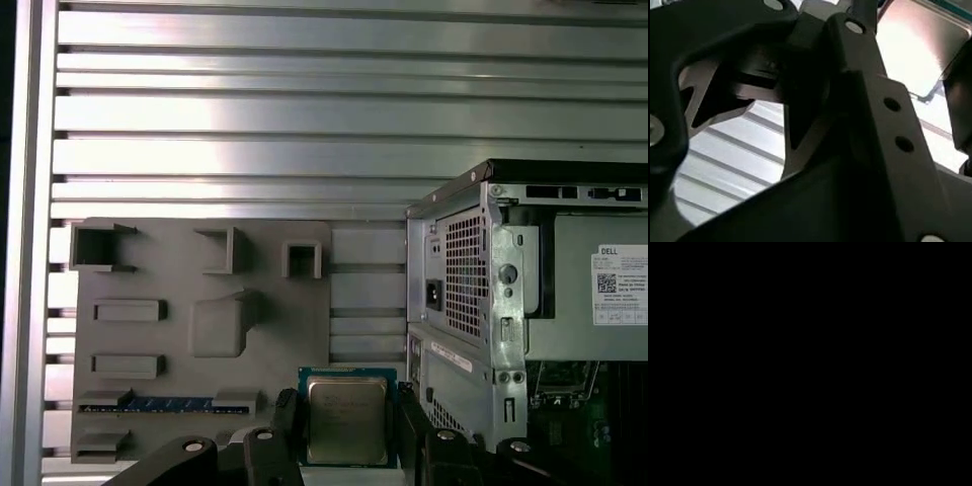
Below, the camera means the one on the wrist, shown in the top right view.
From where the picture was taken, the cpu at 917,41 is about 0.143 meters away.
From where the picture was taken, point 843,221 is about 0.073 meters away.
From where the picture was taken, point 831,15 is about 0.115 meters away.
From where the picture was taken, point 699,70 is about 0.092 meters away.
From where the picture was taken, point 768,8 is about 0.106 meters away.
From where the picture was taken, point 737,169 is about 0.517 meters away.
